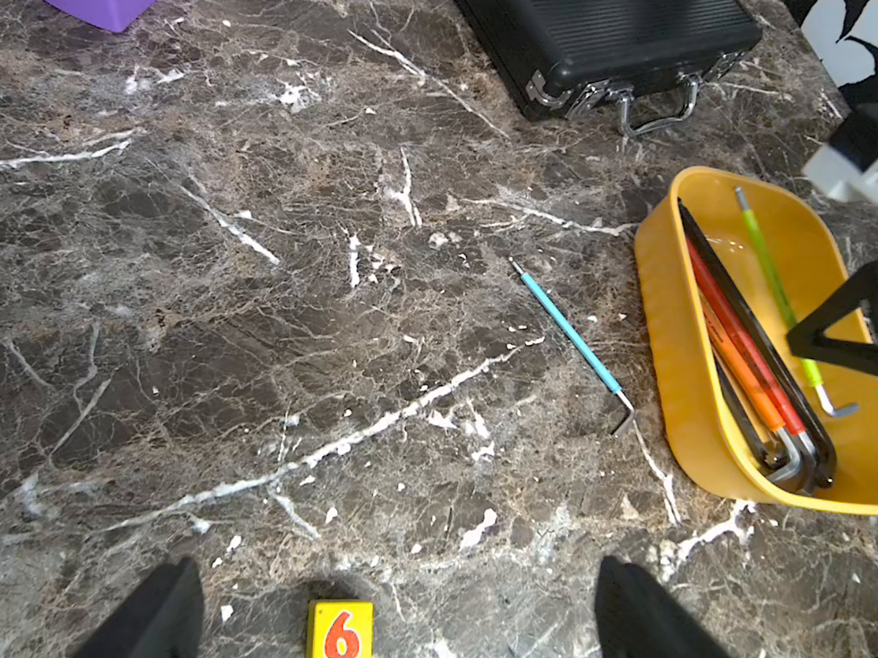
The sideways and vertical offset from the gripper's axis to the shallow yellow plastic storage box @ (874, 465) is 33.3cm to the right and 18.9cm down.
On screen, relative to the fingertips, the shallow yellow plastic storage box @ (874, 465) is higher.
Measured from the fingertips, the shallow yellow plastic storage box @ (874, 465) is 44.2cm away.
